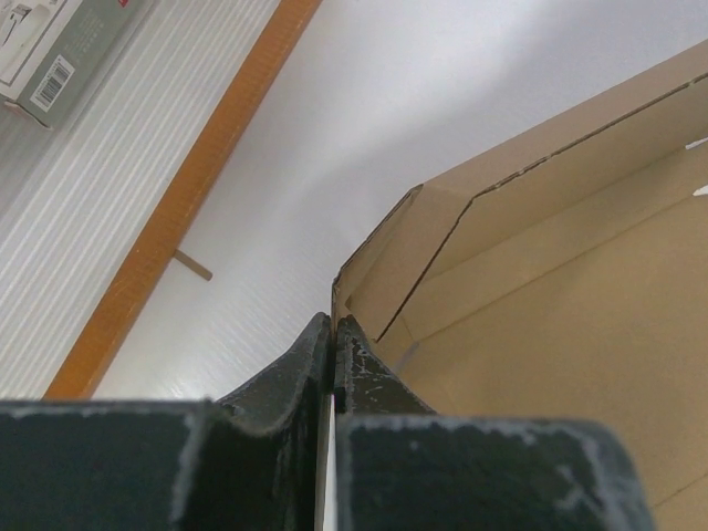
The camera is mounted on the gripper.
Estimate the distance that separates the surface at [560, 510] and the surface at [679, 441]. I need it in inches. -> approximately 11.1 inches
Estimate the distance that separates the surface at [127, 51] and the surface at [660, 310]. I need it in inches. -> approximately 14.4 inches
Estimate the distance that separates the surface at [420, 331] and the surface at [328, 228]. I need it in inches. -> approximately 3.3 inches
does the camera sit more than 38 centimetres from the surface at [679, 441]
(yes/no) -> no
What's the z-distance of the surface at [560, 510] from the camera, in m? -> approximately 0.030 metres
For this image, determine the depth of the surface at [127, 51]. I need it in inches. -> approximately 12.4 inches
